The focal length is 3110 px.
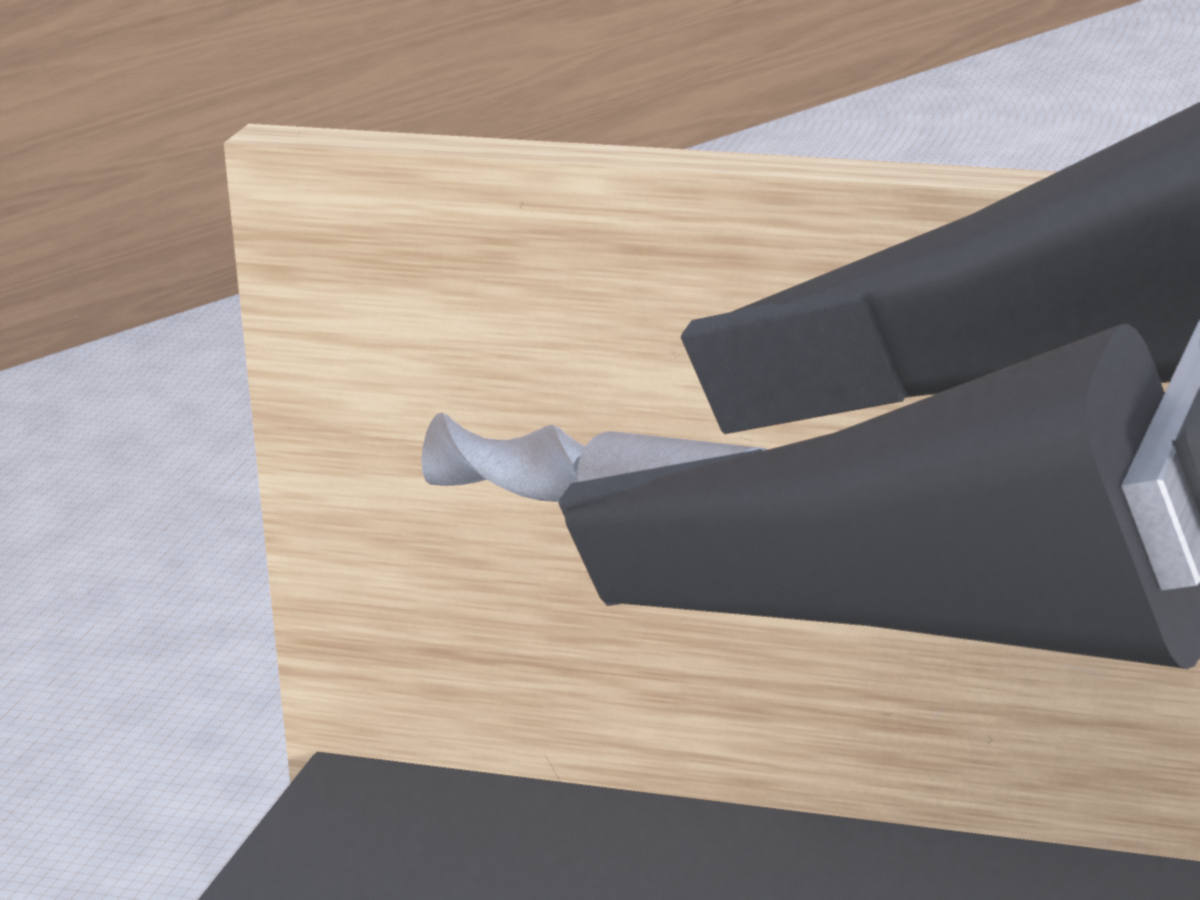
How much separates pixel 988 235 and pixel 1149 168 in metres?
0.03

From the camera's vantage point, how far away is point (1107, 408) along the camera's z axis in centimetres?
41.0

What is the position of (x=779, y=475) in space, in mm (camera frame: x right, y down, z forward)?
(26, 4, 444)

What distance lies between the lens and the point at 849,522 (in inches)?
17.09

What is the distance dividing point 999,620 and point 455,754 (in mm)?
680

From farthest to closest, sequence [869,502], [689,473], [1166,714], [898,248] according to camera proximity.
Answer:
[1166,714]
[898,248]
[689,473]
[869,502]

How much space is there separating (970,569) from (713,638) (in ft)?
2.02

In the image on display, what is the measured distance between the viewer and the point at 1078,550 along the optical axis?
0.41 m

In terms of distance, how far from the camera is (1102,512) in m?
0.41

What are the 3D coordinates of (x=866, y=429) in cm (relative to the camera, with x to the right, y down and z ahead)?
(3.8, -0.3, 44.0)

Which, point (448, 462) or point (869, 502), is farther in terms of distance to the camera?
point (448, 462)

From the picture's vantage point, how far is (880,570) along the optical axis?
1.430 feet

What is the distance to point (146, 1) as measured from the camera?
11.256 ft

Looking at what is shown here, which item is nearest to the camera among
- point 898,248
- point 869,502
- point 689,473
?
point 869,502

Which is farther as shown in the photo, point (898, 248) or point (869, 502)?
point (898, 248)

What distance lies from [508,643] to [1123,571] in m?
0.67

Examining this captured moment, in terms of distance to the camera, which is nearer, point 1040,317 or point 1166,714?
point 1040,317

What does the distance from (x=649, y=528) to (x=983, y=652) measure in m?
0.56

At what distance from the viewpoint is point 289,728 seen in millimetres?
1113

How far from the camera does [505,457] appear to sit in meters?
0.52

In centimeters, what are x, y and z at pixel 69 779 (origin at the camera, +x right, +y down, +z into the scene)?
(-44.6, 27.7, 261.2)

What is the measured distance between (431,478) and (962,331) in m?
0.10

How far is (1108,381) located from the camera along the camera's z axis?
1.350 ft
